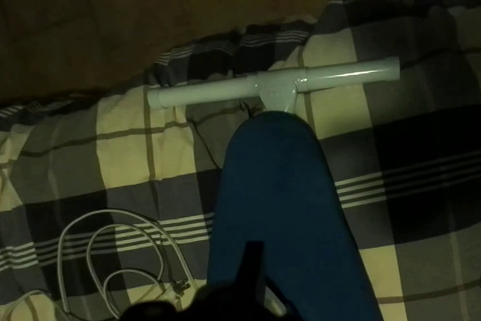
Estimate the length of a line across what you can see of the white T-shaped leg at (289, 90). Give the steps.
True size ≈ 34.5 cm
Opposite edges: (150, 107), (398, 78)
Apparent size = √((398 - 150)² + (107 - 78)²) = 250 px
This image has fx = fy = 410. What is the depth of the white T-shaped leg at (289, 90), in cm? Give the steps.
Distance from the camera = focal length × true size / apparent size = 410 × 34.5 / 250 = 56.6 cm
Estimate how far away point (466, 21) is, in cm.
56.3
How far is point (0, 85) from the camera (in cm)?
133.6
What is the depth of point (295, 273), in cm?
55.7
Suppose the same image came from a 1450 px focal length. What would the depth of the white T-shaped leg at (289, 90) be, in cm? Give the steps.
Distance from the camera = focal length × true size / apparent size = 1450 × 34.5 / 250 = 200.1 cm
